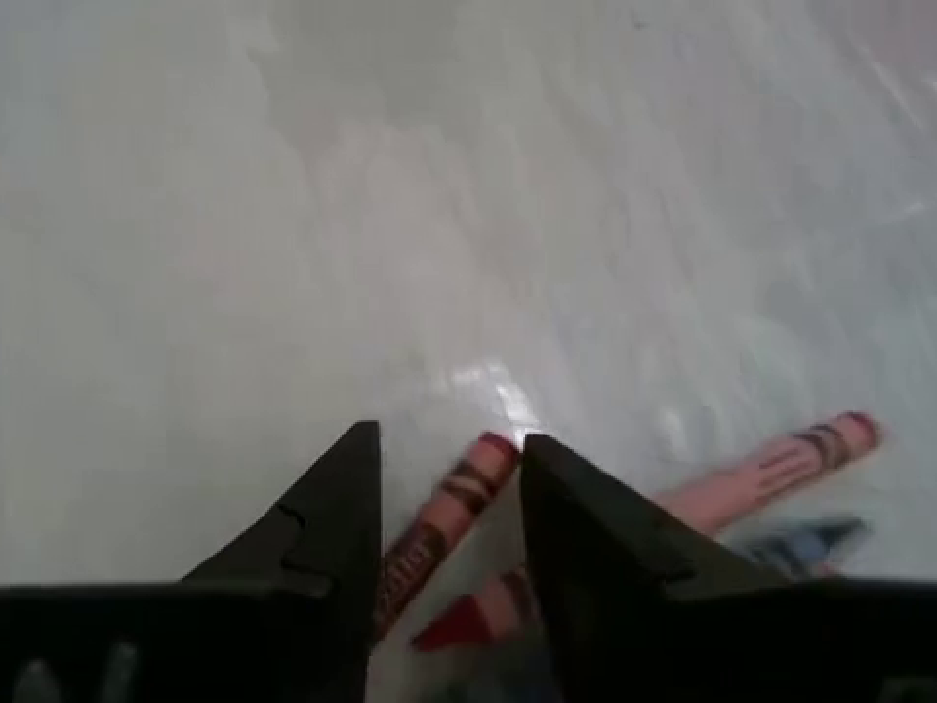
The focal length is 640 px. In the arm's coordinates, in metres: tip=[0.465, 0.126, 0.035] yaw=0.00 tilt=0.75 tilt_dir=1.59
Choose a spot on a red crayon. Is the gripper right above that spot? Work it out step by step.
Red crayon: at (434, 526)
Spot straight below the gripper: (452, 461)
Error right in the image ≈ -0.003 m
Error up in the image ≈ -0.011 m
Image right, in the arm's axes = (cos(yaw), sin(yaw)) = (cos(0.00), sin(0.00)) = (1.000, 0.000)
Image up, in the arm's axes = (-sin(yaw), cos(yaw)) = (0.000, 1.000)
Move = error right × image right + error up × image up = -0.003 × (1.000, 0.000) + (-0.011) × (0.000, 1.000) = (-0.003, -0.011) m
Target = tip + move = (0.465, 0.126) + (-0.003, -0.011) = (0.462, 0.115) m
Distance to move = √((-0.003)² + (-0.011)²) = 0.011 m
Lined up (within 0.02 m)? 0.011 < 0.02, so yes
